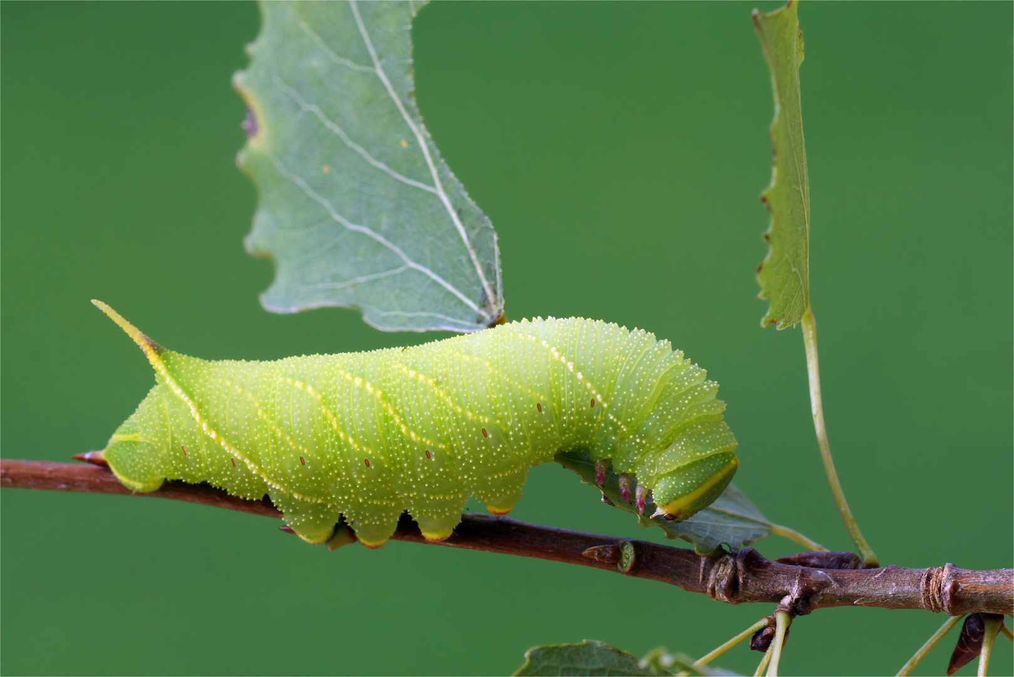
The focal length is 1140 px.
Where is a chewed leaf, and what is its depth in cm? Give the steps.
Pixel: (694, 529)
Edge pixels: (556, 460), (763, 537)
Span in pixels = sqrt((763 - 556)^2 + (537 - 460)^2) = 221 px
True span: about 2.0 cm
Distance = focal length * true span / span in pixels = 1140 * 2.0 / 221 = 10.3 cm
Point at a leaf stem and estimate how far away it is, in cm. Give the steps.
Pixel: (825, 444)
Edge pixels: (806, 309), (867, 567)
Span in pixels = sqrt((867 - 806)^2 + (567 - 309)^2) = 265 px
True span: about 2.4 cm
Distance = focal length * true span / span in pixels = 1140 * 2.4 / 265 = 10.3 cm
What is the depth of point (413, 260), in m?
0.11
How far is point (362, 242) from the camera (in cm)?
11.5
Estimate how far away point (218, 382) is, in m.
0.11
